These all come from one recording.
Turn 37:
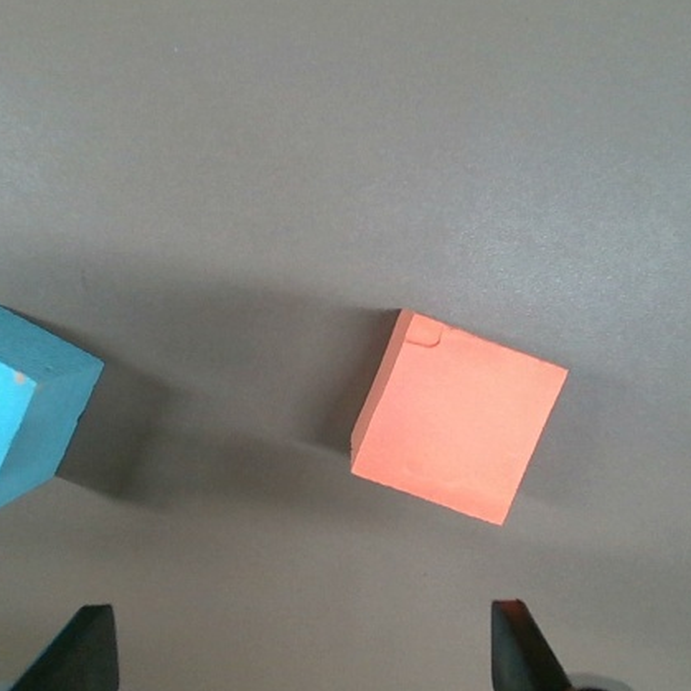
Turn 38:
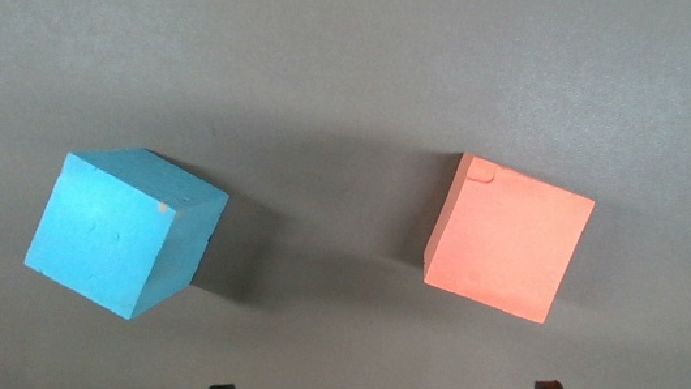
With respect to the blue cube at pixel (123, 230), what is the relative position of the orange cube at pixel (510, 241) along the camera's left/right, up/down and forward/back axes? right by 18.0 cm, then down by 0.4 cm, then back by 0.9 cm
